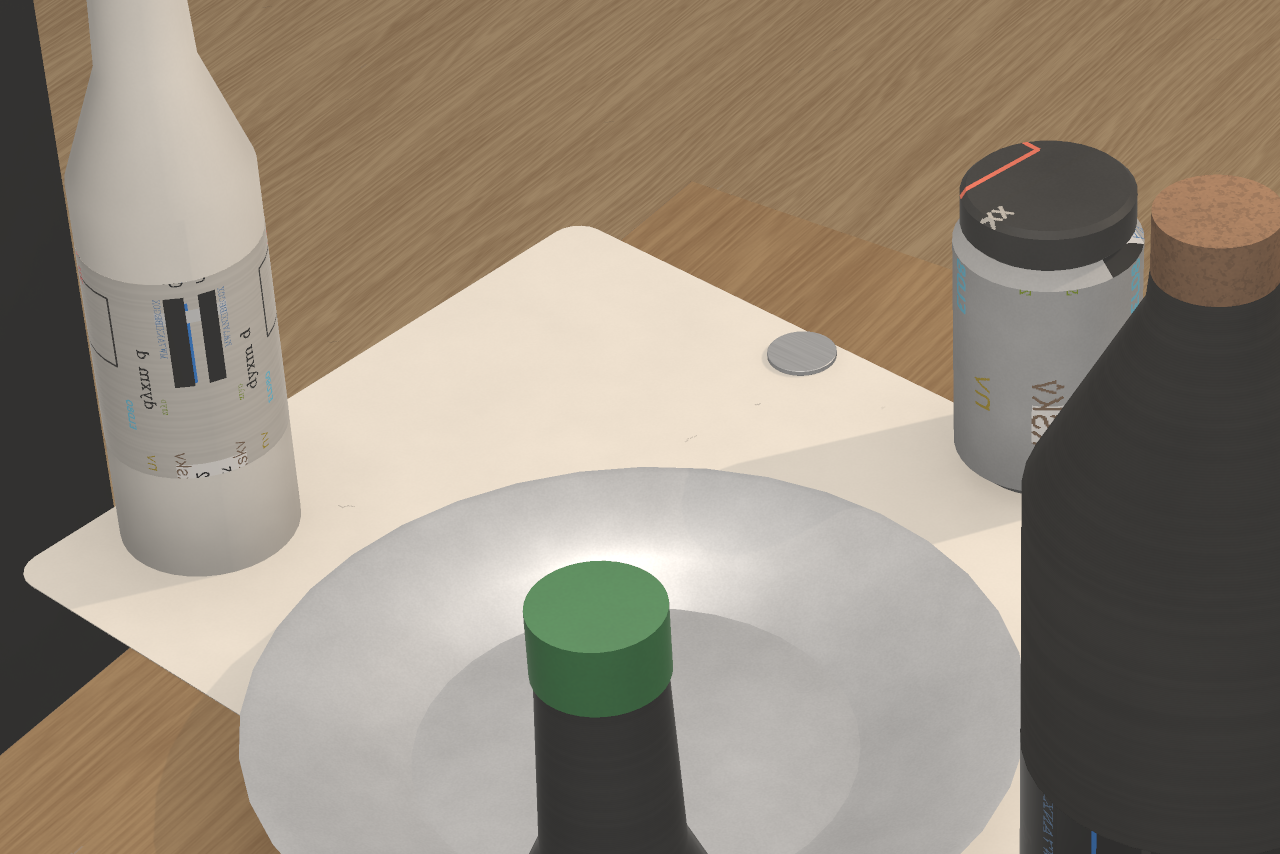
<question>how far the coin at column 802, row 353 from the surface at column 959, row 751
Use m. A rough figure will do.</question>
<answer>0.2 m</answer>
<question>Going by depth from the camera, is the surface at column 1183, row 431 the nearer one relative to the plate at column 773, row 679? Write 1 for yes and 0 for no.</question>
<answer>1</answer>
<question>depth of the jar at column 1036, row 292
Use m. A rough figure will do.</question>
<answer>1.3 m</answer>
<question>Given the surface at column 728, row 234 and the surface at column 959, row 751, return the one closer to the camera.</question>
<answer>the surface at column 959, row 751</answer>
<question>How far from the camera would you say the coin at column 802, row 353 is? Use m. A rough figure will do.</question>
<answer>1.4 m</answer>
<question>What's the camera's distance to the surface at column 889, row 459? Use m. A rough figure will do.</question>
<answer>1.4 m</answer>
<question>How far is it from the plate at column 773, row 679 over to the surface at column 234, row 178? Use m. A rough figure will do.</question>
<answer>0.2 m</answer>
